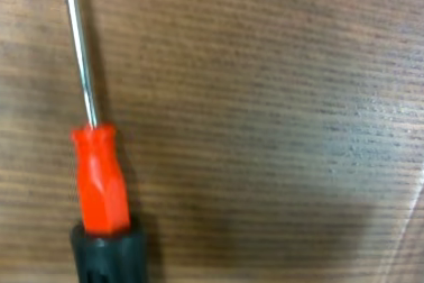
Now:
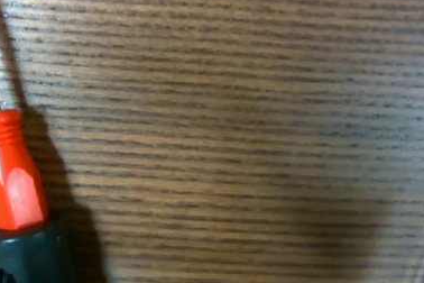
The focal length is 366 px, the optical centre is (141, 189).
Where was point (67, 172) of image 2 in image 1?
[139, 181]
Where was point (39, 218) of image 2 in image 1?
[126, 223]
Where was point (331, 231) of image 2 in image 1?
[335, 231]
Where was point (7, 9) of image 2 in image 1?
[102, 35]
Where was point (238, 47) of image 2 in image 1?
[282, 84]
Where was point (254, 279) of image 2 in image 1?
[277, 271]
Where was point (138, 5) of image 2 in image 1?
[212, 43]
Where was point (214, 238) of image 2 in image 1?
[251, 238]
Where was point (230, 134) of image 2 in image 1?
[270, 152]
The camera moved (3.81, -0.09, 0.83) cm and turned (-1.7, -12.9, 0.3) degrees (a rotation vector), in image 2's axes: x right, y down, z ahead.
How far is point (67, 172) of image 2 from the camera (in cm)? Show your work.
Same point in image 1: (139, 181)
Lens distortion: small
Without the rotation = (139, 181) rotated by (1.7, 12.9, -0.3) degrees = (223, 170)
Parallax in x = 223 - 67 = 156 px
Pixels from centre = 223 - 141 = 82 px
Depth = (focal length * move right - pixels from centre * move ahead) / parallax = (366 * 3.81 - 82 * 0.83) / 156 = (1394.46 - 68.06) / 156 = 1326.4 / 156 = 8.5 cm
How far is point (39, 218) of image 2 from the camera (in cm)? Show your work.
Same point in image 1: (126, 223)
Lens distortion: small
Without the rotation = (126, 223) rotated by (1.7, 12.9, -0.3) degrees = (209, 212)
Parallax in x = 209 - 39 = 170 px
Pixels from centre = 209 - 141 = 68 px
Depth = (focal length * move right - pixels from centre * move ahead) / parallax = (366 * 3.81 - 68 * 0.83) / 170 = (1394.46 - 56.44) / 170 = 1338.02 / 170 = 7.9 cm
